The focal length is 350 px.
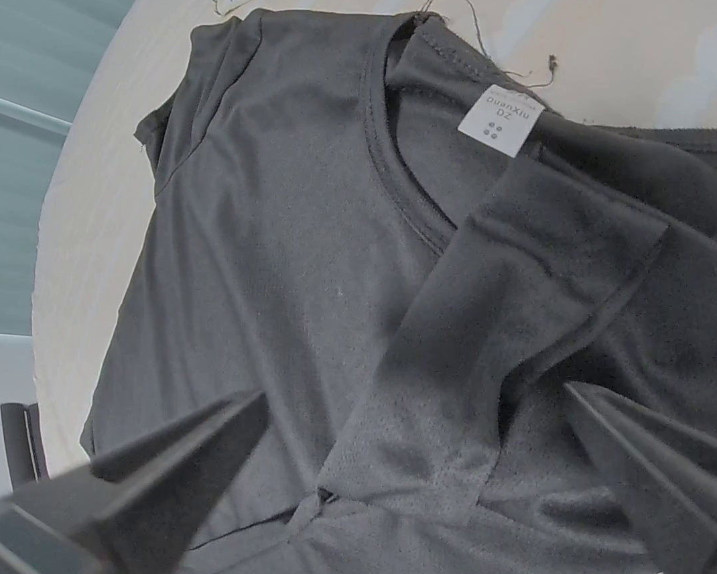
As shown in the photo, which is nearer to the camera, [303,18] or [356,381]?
[356,381]

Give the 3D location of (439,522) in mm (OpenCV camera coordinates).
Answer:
(28, 90, 121)

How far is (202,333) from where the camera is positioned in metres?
0.217

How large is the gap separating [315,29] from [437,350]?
183mm

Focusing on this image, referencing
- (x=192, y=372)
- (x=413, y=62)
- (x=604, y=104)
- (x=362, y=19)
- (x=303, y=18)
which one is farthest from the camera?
(x=192, y=372)

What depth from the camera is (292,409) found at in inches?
6.60

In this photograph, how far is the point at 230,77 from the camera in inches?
8.44

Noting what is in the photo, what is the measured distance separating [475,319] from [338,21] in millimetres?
169

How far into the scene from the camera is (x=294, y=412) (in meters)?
0.167

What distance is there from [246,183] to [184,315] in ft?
0.338

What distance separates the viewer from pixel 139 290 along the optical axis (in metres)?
0.288

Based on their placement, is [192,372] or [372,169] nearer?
[372,169]

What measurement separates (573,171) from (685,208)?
0.037 meters

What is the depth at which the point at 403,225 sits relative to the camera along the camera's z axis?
0.435 feet

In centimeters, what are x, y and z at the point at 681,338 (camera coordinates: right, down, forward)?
(9.0, 1.9, 7.5)

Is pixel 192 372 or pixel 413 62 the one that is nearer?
pixel 413 62

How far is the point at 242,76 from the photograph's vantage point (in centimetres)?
20.6

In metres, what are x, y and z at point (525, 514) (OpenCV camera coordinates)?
(0.053, 0.079, 0.101)

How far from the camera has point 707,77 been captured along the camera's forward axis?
68 mm

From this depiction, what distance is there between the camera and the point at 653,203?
0.263 ft

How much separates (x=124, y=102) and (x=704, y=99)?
67.2 centimetres

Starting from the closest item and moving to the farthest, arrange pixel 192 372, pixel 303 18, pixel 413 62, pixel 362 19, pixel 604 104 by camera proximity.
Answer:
pixel 604 104 < pixel 413 62 < pixel 362 19 < pixel 303 18 < pixel 192 372

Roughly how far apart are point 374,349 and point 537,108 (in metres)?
0.109
